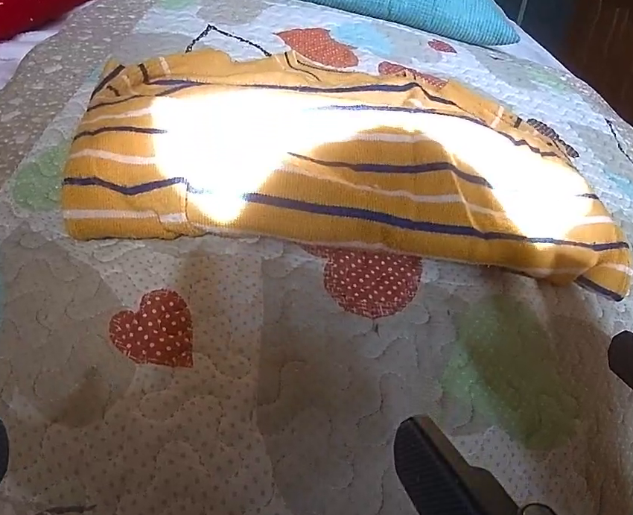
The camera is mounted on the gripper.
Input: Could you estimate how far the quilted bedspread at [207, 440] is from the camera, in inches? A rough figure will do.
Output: 6 inches
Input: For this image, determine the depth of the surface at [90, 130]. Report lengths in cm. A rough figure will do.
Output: 25 centimeters
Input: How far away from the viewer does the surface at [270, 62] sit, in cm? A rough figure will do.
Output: 42 centimeters
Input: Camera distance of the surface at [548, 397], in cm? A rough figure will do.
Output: 22 centimeters
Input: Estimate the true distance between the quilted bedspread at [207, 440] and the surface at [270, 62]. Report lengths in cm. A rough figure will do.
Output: 37 centimeters
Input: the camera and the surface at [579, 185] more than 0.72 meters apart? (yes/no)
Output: no
